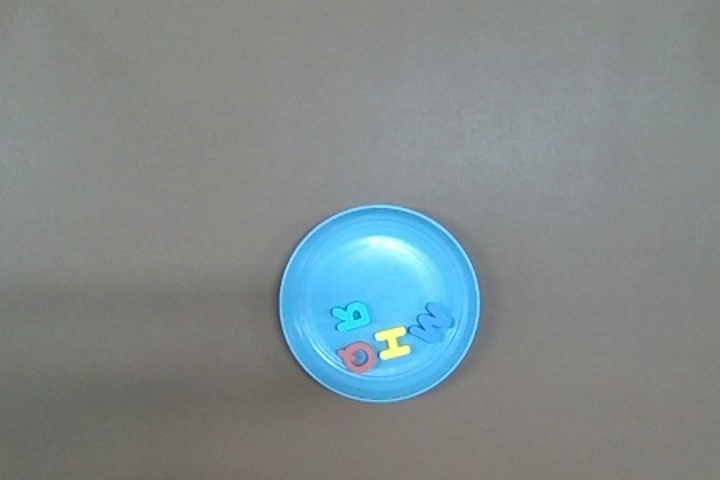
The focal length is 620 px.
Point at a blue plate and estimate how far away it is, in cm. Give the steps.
Pixel: (378, 287)
Opposite edges: (280, 303), (479, 303)
Size in pixels = 479 - 280 = 199 px
Actual size ≈ 19.6 cm
Distance = focal length · actual size / size in pixels = 620 · 19.6 / 199 = 61.1 cm
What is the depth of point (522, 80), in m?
0.59
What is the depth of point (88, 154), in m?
0.61
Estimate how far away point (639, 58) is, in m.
0.59
